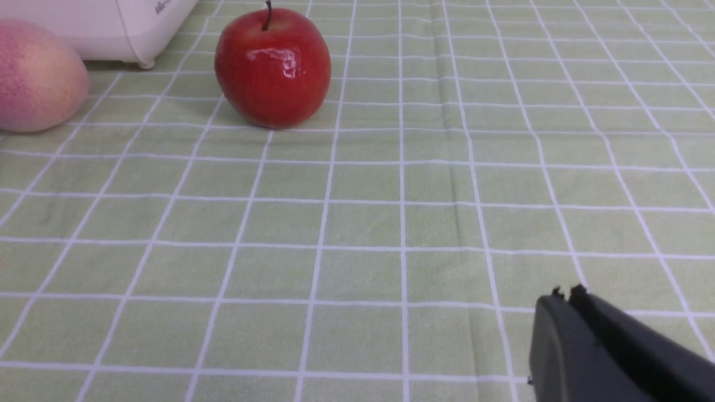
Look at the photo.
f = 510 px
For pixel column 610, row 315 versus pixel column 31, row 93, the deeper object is pixel column 31, row 93.
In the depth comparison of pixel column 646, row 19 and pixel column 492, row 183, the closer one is pixel column 492, row 183.
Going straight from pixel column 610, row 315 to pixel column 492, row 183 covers 9.2 inches.
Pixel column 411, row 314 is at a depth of 10.0 inches.
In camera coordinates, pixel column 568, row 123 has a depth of 14.8 inches.
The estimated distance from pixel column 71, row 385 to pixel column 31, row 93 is 8.4 inches.
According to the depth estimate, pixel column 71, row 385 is 9.0 inches from the camera.
